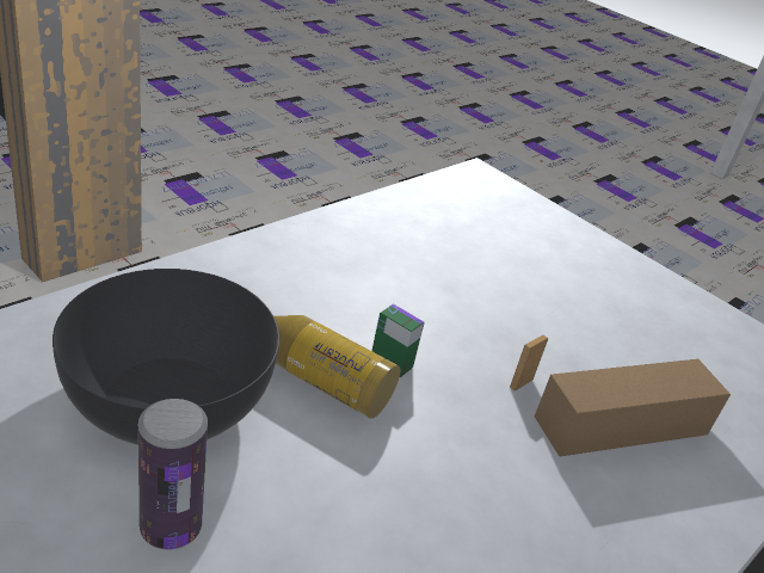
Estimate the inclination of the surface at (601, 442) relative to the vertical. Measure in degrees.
0 degrees

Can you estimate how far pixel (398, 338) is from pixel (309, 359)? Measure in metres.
0.107 m

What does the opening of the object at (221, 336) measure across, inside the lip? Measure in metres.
0.206 m

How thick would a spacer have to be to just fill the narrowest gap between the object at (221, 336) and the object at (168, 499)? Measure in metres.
0.021 m

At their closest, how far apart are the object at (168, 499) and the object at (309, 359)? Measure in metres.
0.185 m

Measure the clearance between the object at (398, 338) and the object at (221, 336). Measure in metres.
0.132 m

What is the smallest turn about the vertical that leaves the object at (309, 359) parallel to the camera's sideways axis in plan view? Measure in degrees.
32 degrees

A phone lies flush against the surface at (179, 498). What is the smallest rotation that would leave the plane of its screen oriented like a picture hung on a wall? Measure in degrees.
0 degrees

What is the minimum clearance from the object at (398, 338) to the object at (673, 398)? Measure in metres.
0.147 m

